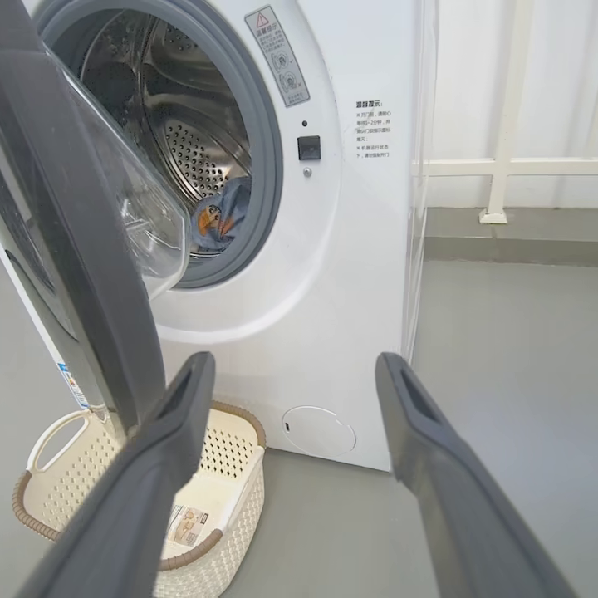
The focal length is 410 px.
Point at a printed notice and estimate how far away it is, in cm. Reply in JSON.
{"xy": [372, 115], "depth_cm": 33.0}
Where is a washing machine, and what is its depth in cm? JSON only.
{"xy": [262, 98], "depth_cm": 36.7}
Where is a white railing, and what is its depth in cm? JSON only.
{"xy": [502, 167], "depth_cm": 100.4}
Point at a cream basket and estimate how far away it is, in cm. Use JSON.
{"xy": [195, 563], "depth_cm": 37.2}
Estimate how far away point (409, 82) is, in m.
0.311
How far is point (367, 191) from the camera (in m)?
0.364
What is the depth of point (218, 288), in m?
0.505
